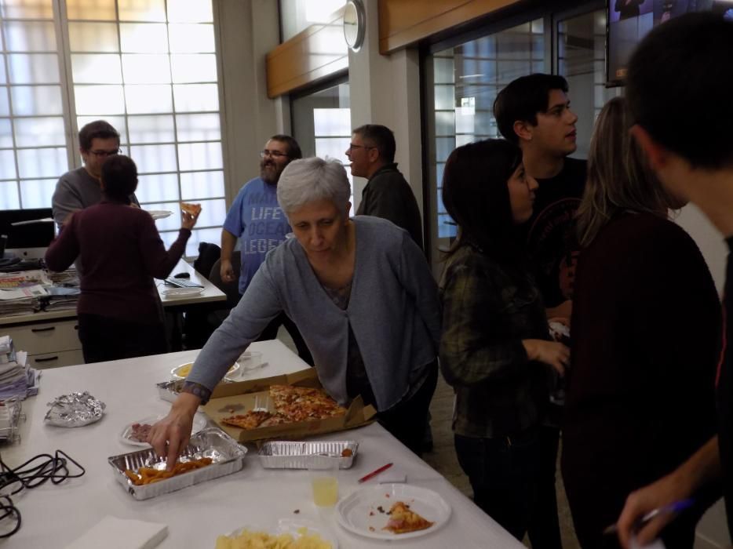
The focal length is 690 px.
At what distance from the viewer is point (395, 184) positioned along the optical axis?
3.32 meters

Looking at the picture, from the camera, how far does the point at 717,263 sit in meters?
2.23

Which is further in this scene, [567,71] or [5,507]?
[567,71]

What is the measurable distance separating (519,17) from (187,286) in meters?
2.25

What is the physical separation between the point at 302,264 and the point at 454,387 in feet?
1.74

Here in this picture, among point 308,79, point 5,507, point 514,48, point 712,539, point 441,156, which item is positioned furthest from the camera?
point 308,79

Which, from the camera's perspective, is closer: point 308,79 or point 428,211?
point 428,211

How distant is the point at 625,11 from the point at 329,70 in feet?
10.9

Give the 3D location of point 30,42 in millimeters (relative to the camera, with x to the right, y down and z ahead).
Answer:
(-3151, -2173, 6469)

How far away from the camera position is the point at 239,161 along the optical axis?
287 inches

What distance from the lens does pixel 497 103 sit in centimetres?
222

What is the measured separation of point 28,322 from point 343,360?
2.08 m

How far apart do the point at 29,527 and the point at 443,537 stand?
32.0 inches

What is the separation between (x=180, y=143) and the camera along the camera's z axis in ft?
23.3

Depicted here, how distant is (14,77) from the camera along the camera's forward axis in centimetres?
645

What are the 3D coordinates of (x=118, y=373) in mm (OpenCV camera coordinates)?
(-844, 337, 2346)

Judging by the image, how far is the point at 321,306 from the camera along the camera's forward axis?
181 centimetres

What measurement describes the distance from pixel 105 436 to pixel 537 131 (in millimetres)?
1513

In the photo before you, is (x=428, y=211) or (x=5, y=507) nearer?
(x=5, y=507)

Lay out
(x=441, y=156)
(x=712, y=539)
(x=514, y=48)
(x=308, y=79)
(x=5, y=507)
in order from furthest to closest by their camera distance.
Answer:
(x=308, y=79)
(x=441, y=156)
(x=514, y=48)
(x=712, y=539)
(x=5, y=507)

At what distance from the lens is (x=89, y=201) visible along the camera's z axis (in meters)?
3.47

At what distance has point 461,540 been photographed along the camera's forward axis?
4.09ft

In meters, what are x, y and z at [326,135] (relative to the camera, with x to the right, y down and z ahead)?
(-0.38, -1.32, 6.57)
